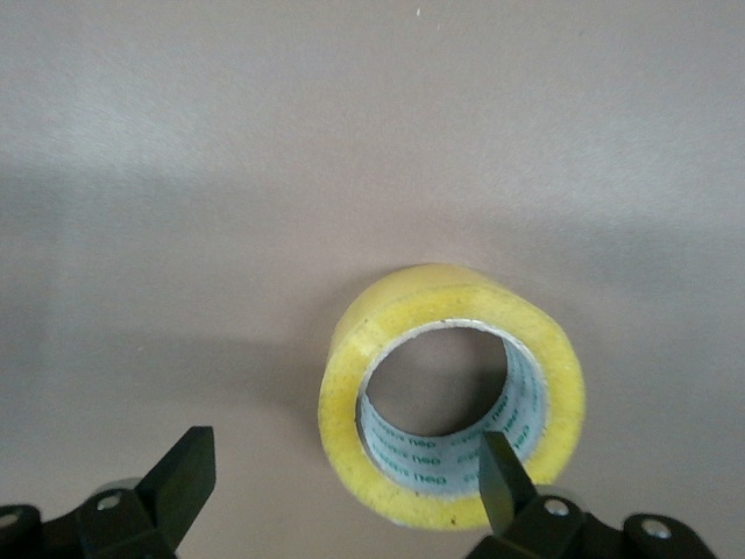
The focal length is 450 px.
Left or right of the claw is the tape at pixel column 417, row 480?
a. right
b. left
a

Estimate how much forward motion is left before the fingertips draw even with the tape.
a. 5.0 cm
b. 3.5 cm
b

